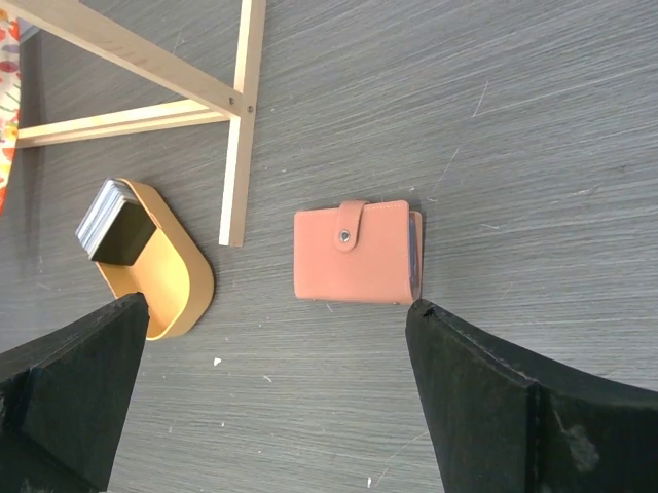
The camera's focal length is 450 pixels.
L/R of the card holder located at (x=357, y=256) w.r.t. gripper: right
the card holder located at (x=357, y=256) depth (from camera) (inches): 14
